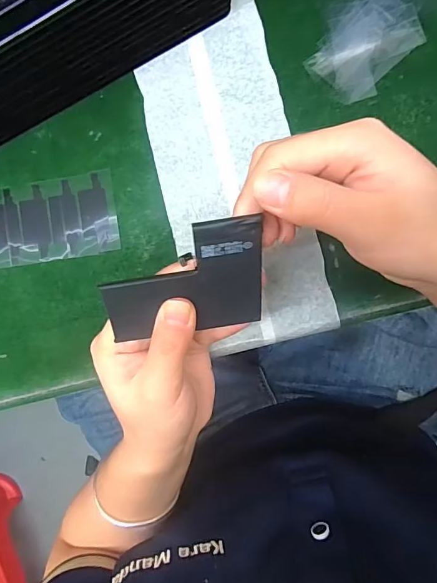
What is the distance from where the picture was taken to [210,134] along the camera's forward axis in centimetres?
27.0

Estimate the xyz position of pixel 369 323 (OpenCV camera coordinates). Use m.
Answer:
(0.177, 0.038, 0.498)

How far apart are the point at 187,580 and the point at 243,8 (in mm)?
353

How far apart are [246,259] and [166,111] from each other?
13.9cm

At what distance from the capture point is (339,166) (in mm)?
173

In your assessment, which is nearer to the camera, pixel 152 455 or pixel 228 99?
pixel 152 455

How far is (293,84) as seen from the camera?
0.883 ft

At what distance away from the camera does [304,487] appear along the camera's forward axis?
0.969 ft

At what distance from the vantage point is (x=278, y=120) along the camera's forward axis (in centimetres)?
27.0

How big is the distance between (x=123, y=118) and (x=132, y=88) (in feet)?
0.068

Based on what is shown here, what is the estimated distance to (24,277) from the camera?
0.275 m

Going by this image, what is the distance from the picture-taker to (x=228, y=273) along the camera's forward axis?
19.8cm

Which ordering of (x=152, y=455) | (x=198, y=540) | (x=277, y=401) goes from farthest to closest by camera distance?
1. (x=277, y=401)
2. (x=198, y=540)
3. (x=152, y=455)

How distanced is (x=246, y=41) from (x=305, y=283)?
0.540ft

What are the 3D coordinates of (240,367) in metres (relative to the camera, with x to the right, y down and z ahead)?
(0.027, 0.096, 0.530)

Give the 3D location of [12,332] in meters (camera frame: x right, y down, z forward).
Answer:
(-0.144, 0.028, 0.275)

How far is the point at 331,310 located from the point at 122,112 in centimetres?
19.3

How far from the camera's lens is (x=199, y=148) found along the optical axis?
271mm

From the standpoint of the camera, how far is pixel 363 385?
488mm

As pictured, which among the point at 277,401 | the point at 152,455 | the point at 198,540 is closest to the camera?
the point at 152,455

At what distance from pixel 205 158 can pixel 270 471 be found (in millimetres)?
234

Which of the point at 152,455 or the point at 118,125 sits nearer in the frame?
the point at 152,455

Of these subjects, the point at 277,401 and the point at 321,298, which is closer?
the point at 321,298
